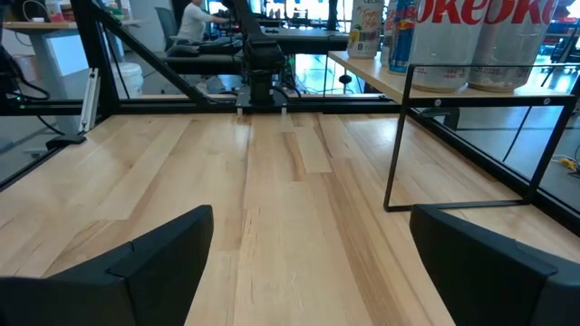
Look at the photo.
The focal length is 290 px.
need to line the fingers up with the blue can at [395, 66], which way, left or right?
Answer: Right
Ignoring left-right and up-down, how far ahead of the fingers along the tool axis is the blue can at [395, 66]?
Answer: 36.6cm
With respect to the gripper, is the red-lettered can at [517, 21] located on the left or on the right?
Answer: Right
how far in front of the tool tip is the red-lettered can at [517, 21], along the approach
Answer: 24.7cm
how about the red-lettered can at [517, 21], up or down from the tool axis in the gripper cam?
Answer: Up
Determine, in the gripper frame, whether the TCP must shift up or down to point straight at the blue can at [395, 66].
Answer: Up
